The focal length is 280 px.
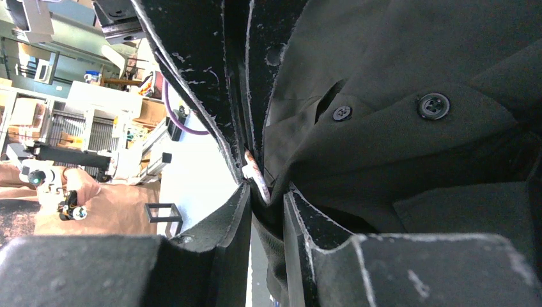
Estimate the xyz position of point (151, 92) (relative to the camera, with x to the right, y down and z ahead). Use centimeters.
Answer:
(-140.9, -73.8, 327.5)

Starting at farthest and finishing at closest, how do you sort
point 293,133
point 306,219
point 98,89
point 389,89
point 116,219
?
1. point 98,89
2. point 116,219
3. point 293,133
4. point 389,89
5. point 306,219

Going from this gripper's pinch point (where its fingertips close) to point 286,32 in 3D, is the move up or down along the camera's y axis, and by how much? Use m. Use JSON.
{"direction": "up", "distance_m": 0.057}

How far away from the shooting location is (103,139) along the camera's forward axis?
340.4 centimetres

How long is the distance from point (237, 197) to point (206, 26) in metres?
0.067

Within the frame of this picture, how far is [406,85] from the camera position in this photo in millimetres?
201

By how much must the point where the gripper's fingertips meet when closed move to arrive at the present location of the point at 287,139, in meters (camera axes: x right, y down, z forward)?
(0.024, -0.037, 0.208)

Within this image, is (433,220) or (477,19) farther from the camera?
(477,19)

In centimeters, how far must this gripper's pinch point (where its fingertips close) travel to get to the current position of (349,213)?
5.1

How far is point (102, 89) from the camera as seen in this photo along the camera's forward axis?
10.449 feet

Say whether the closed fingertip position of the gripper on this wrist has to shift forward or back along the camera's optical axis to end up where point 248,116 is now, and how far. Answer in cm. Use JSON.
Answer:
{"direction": "back", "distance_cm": 3.4}

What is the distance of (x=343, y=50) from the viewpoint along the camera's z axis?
31.5 centimetres

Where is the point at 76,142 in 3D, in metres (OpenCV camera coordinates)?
(-2.234, -0.141, 3.167)

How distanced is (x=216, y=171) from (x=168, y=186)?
28.1 cm

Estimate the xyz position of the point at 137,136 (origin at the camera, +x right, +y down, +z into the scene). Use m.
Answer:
(-1.587, -0.215, 3.296)

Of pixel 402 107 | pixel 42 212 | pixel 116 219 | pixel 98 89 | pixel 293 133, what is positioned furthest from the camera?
pixel 98 89

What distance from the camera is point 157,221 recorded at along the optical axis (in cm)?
59.9

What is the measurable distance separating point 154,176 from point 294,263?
89.4cm

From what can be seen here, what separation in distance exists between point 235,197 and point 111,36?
0.305 ft

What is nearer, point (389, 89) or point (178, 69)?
point (178, 69)

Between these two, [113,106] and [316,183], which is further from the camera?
[113,106]

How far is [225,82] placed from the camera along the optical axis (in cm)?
9.7

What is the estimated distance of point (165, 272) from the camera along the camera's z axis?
0.116 ft

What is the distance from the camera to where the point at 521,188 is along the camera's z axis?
0.151 metres

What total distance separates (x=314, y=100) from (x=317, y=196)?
204 mm

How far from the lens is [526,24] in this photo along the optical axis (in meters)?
0.183

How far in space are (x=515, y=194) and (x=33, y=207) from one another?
0.937 metres
